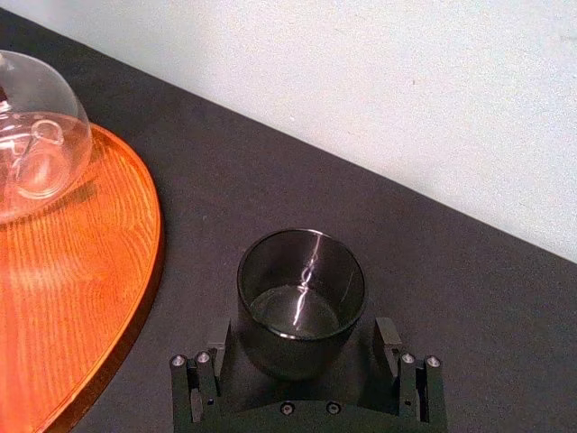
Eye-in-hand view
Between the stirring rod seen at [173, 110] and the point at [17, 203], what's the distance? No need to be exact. Not in this picture
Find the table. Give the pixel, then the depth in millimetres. [505, 299], 248 millimetres
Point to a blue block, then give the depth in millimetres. No blue block in this image
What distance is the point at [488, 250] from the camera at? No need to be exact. ~277 millimetres
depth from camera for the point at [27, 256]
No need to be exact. ~234 millimetres
